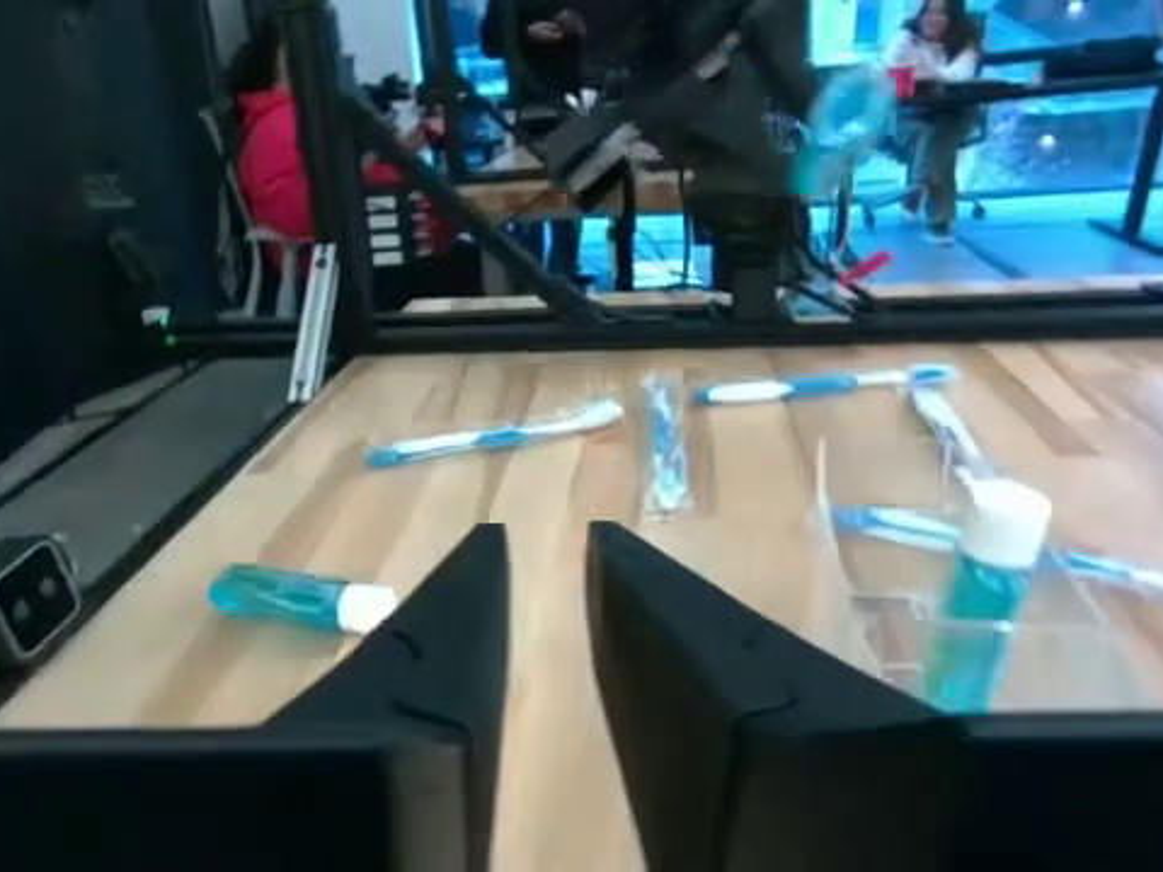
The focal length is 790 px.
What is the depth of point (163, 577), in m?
0.433
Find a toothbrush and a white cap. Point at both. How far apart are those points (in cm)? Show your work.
Toothbrush: pixel (599, 412), depth ~ 56.5 cm
White cap: pixel (1009, 507), depth ~ 22.9 cm
Offset in the image plane ~ 7.9 cm
Depth offset = 56.5 - 22.9 = 33.6 cm
Total distance = sqrt(offset in the image plane**2 + depth offset**2) = sqrt(7.9**2 + 33.6**2) = 34.5 cm
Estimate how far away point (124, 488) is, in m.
2.408
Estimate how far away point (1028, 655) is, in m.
0.319
